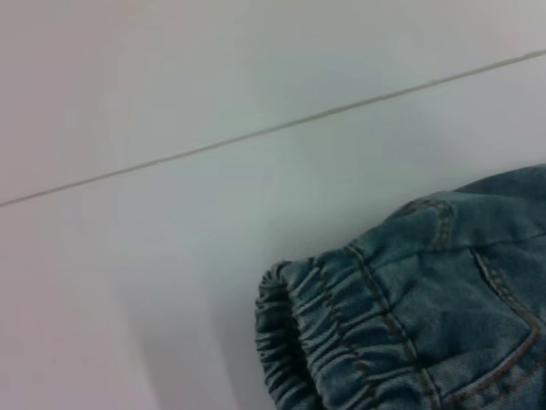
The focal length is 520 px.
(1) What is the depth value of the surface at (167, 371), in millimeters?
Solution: 266 millimeters from the camera.
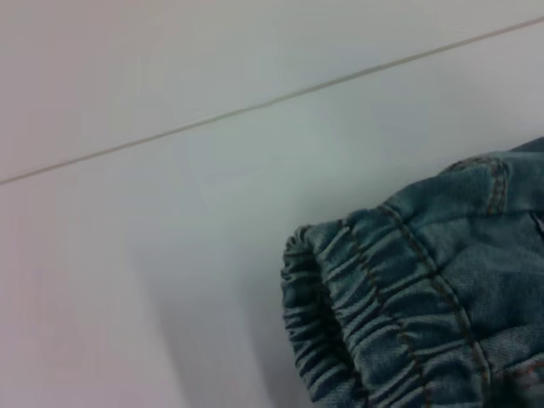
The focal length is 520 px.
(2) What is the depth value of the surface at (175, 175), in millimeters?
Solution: 295 millimeters from the camera.
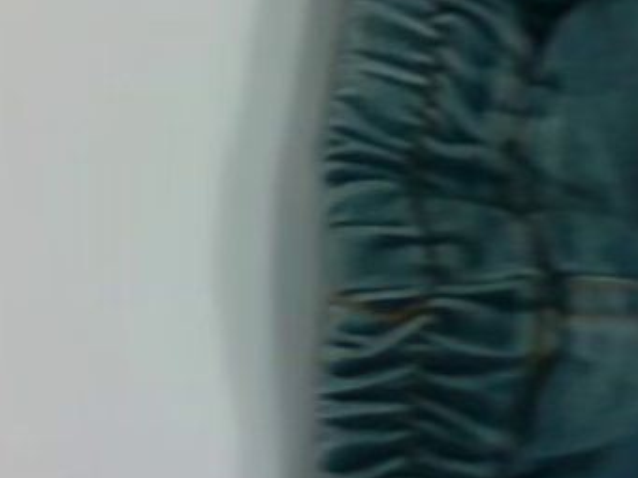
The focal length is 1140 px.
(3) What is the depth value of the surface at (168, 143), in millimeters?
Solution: 218 millimeters from the camera.
